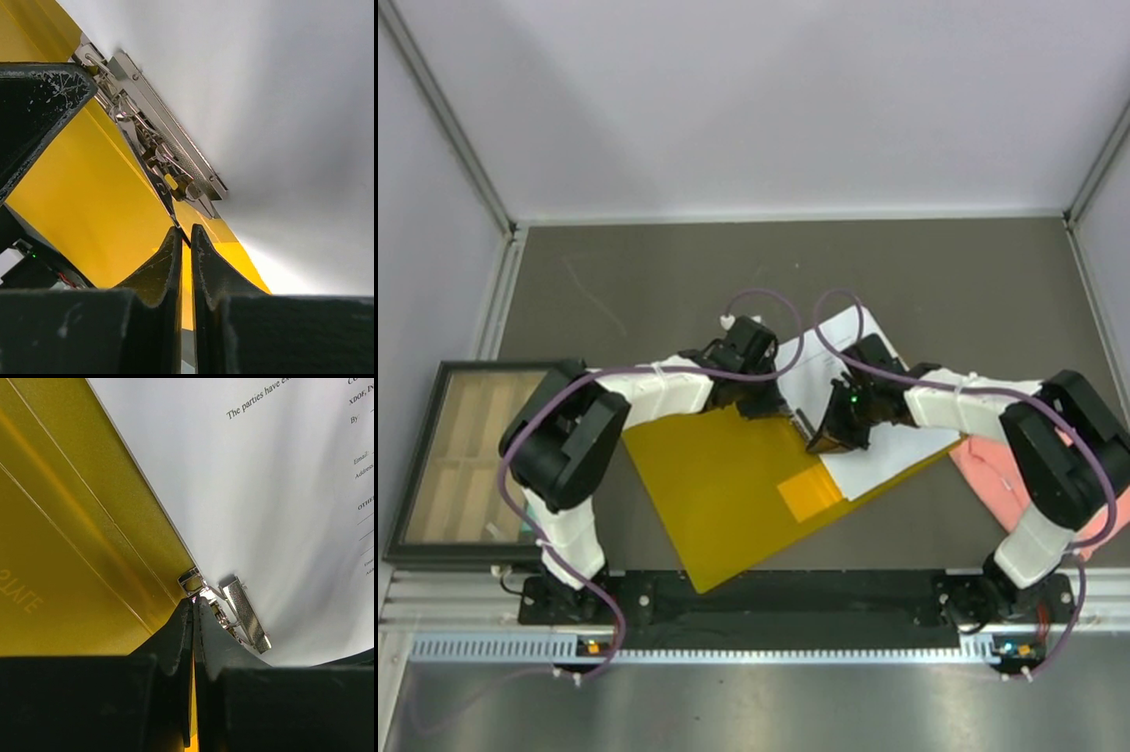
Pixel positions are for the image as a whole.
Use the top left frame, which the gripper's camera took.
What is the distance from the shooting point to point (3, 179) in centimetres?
12.1

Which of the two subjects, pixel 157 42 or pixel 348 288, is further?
pixel 348 288

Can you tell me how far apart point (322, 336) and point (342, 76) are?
6.9cm

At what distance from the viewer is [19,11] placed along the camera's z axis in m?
0.141

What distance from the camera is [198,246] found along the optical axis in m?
0.111

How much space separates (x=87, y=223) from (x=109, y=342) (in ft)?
0.774

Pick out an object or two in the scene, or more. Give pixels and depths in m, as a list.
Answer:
- metal clip (166, 147): 0.135 m

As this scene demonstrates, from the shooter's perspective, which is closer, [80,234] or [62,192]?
[62,192]

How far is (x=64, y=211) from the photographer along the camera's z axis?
10.63 inches

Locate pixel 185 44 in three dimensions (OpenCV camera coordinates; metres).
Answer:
(-0.001, -0.046, 0.099)

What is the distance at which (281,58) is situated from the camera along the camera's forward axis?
83 mm

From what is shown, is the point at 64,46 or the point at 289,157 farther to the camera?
the point at 64,46

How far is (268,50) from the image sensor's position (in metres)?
0.084

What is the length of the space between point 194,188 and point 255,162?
0.038 metres

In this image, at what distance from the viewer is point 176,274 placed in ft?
0.286

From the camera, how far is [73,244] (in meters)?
0.314

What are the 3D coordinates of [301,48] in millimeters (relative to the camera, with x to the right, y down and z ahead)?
(30, -36, 78)

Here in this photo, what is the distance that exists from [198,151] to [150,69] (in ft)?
0.121
